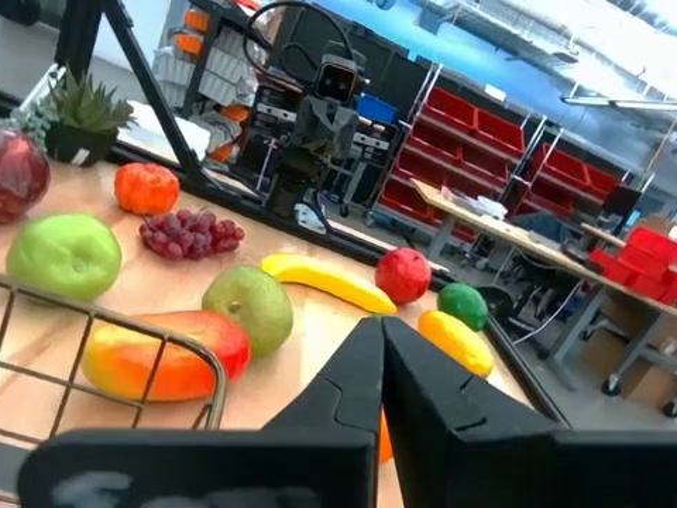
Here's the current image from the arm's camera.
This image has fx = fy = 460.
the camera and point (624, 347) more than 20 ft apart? No
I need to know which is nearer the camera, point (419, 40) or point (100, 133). point (100, 133)
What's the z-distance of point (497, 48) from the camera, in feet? 15.5
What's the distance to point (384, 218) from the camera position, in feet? 15.6
